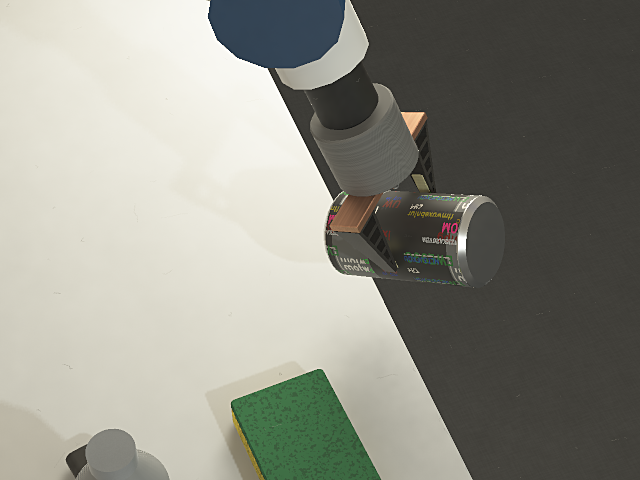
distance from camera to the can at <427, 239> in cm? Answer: about 92.1 centimetres
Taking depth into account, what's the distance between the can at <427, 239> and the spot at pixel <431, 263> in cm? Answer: about 1.8 centimetres
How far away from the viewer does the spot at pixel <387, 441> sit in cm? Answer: about 96.0 centimetres
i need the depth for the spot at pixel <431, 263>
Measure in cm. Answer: about 92.4 centimetres
